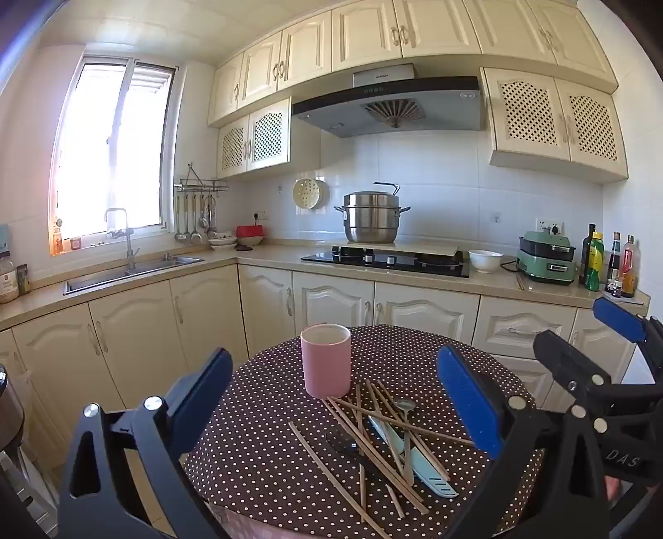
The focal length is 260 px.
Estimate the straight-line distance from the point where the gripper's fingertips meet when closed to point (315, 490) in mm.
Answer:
233

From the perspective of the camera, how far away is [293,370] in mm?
483

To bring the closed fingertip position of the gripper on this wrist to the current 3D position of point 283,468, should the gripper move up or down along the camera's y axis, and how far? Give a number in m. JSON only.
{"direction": "down", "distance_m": 0.206}

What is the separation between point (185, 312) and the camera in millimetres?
1108

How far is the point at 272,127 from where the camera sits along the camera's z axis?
139.1 cm

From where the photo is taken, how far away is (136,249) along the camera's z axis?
125.6cm

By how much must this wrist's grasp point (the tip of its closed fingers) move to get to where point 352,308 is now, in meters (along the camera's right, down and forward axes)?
(0.081, 0.096, 0.931)

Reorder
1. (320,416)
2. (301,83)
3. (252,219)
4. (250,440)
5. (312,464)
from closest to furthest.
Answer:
(312,464) < (250,440) < (320,416) < (301,83) < (252,219)

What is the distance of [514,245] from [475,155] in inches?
21.12

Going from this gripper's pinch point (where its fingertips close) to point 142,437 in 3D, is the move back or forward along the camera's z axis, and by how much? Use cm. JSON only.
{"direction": "back", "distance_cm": 8.2}

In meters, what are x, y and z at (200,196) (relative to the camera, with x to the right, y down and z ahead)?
(-0.993, -0.601, 1.651)

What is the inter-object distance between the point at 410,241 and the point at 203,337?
4.050 feet

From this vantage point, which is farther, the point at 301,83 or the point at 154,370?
the point at 301,83

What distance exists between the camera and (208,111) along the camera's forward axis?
4.982 ft

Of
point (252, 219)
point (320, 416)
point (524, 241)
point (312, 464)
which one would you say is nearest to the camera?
point (312, 464)

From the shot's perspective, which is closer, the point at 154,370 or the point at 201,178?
the point at 154,370

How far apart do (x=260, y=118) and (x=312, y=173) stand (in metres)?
0.549

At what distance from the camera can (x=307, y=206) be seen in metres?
1.709

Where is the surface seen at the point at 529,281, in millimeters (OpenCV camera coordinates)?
(766, 17, 784)

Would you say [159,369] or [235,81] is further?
[235,81]

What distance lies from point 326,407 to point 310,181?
1544mm

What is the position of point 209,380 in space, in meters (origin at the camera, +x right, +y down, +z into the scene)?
(-0.050, 0.041, 0.088)

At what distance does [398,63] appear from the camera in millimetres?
859

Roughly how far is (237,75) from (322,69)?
0.780 meters

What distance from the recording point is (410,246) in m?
1.153

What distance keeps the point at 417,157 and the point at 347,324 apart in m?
1.015

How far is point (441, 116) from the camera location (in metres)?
1.016
